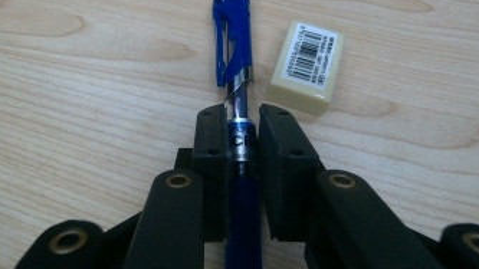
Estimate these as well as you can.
- the pale yellow eraser size along longest axis: 3.3 centimeters.
- the small white sticker span across: 1.6 centimeters.
- true width of the pale yellow eraser: 2.1 centimeters.
